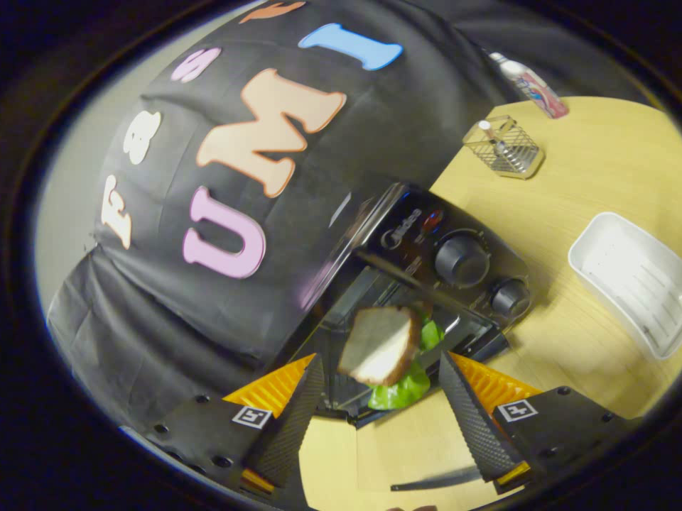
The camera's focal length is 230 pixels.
Depth-wise, pixel (213, 140) exceeds the black toaster oven at (451, 266) by 412 mm.
The picture puts pixel (558, 314) at a depth of 140 mm.
Going straight from the black toaster oven at (451, 266) to pixel (408, 268) covers 25 mm.
The distance between the lens and pixel (435, 203) is 116 mm.
Along the camera's viewing axis, pixel (447, 426) is 165 mm out.
Looking through the camera, pixel (283, 235) is about 691 mm away.
